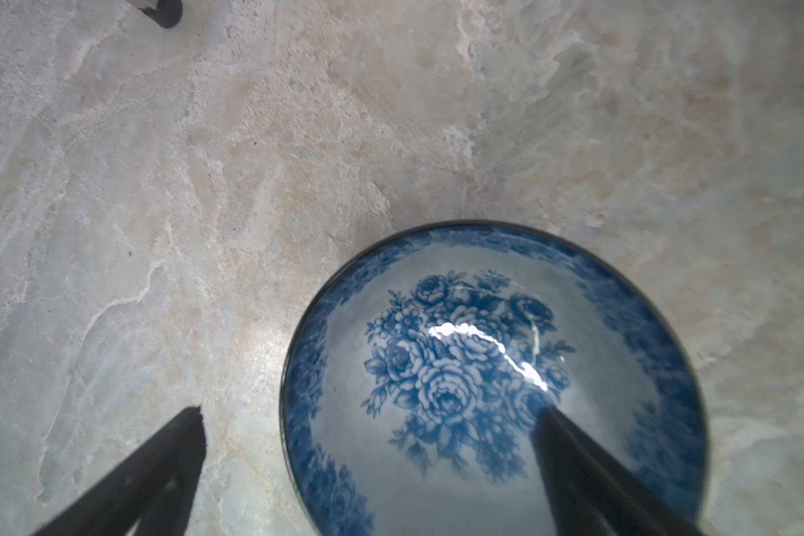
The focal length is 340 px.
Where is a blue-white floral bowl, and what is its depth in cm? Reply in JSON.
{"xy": [474, 322], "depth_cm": 13.4}
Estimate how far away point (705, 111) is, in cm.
12.8
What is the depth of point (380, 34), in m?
0.15
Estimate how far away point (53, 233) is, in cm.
18.9
